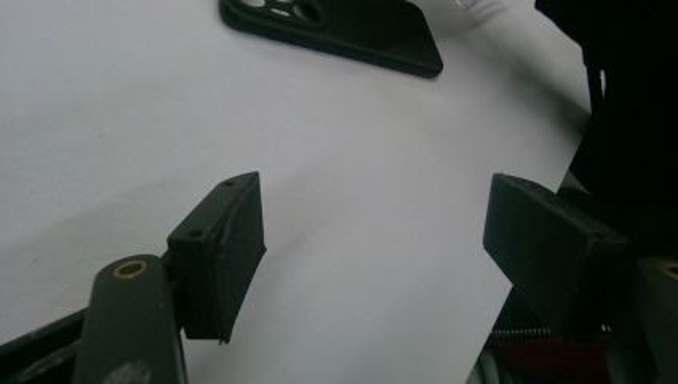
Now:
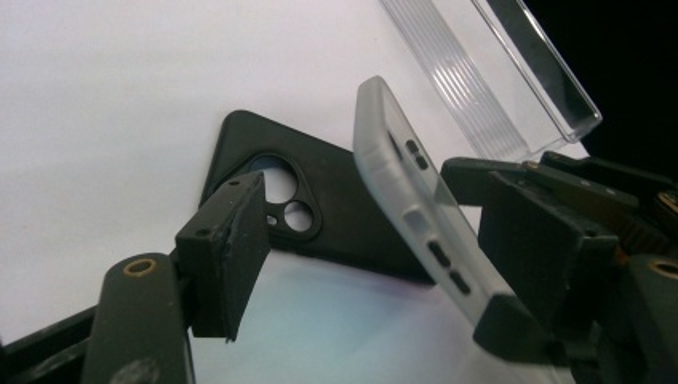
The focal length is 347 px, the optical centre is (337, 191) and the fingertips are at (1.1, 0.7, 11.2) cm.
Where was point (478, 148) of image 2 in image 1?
out of view
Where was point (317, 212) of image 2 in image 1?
[322, 11]
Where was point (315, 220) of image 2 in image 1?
[320, 16]
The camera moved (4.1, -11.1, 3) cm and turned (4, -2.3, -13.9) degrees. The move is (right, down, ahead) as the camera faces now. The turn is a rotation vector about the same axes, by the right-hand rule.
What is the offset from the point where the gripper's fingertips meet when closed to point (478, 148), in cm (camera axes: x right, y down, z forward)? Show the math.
Same point in image 1: out of view, so can't triangulate
Depth by eye ≈ 32.8 cm
Right of the camera = (x − centre x) × depth / focal length = (478 − 337) × 32.8 / 347 = 13.3 cm
Down from the camera = (y − centre y) × depth / focal length = (148 − 191) × 32.8 / 347 = -4.1 cm
From the fingertips = (right, down, depth) − fingertips = (13.3, -4.1, 32.8) − (1.1, 0.7, 11.2) = (12.2, -4.8, 21.6) cm
Between the fingers? no
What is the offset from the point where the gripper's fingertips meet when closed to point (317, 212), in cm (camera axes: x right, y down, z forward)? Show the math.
Same point in image 1: (322, 11)
Lens distortion: small
Without the rotation = (322, 11) rotated by (-4, 2.3, 13.9) degrees = (376, 44)
Shift in y = 44 − 212 = -168 px
Pixels from centre = 44 − 191 = -147 px
Depth = (focal length × move down − pixels from centre × move ahead) / shift = (347 × (-11.1) − (-147) × 3) / (-168) = (-3851.7 − (-441)) / (-168) = -3410.7 / (-168) = 20.3 cm
Right of the camera = (x − centre x) × depth / focal length = (317 − 337) × 20.3 / 347 = -1.2 cm
Down from the camera = (y − centre y) × depth / focal length = (212 − 191) × 20.3 / 347 = 1.2 cm
From the fingertips = (right, down, depth) − fingertips = (-1.2, 1.2, 20.3) − (1.1, 0.7, 11.2) = (-2.3, 0.5, 9.1) cm
Between the fingers? no
